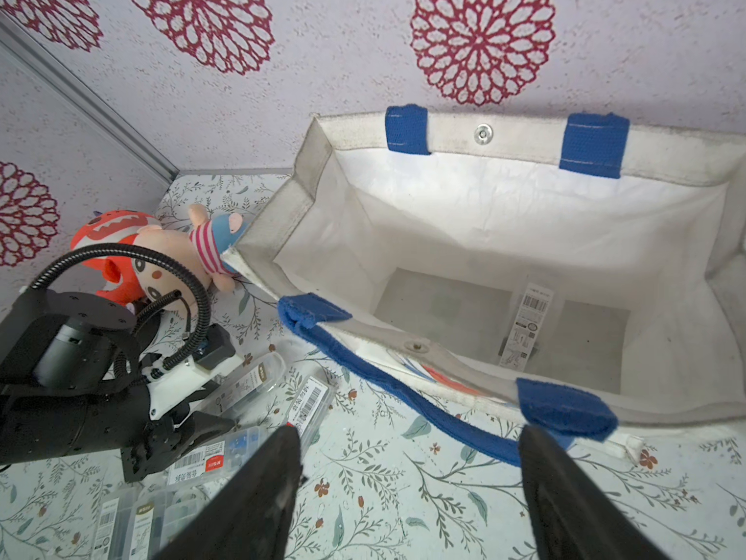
In this wrist photo, which way must the blue strap handle at pixel 552,407 be shifted sideways to sit at the horizontal centre?
left

In image coordinates, is the end effector's position left of the paper barcode label at pixel 536,299? (Y/N)
Y

Across the image, toward the canvas bag at pixel 415,213, which way does the blue strap handle at pixel 552,407 need to go? Left or right?
left

In the image, to move the canvas bag at pixel 415,213 to the blue strap handle at pixel 552,407, is the direction down or up?
down

